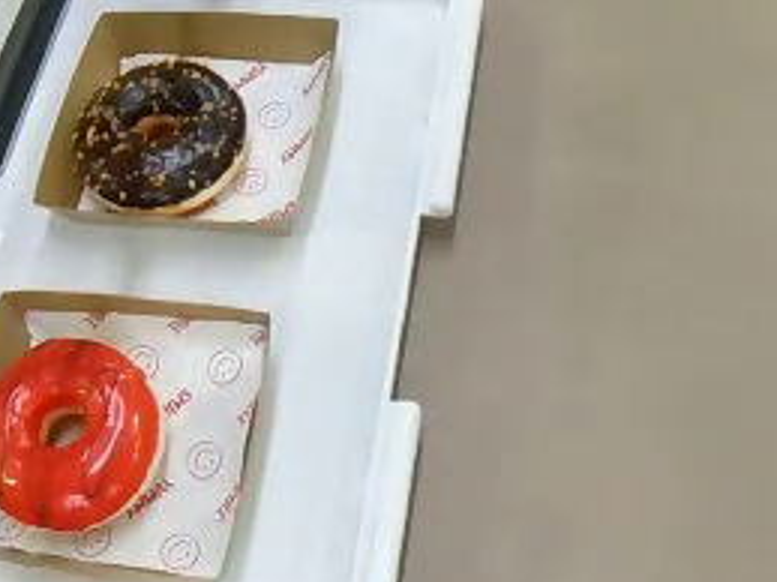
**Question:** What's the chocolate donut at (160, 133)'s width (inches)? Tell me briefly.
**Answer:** It's about 3.5 in across.

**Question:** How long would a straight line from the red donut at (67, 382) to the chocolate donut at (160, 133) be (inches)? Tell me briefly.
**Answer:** That's roughly 5.7 in.

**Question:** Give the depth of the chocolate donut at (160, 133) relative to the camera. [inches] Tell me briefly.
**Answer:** About 21.8 in from the camera.

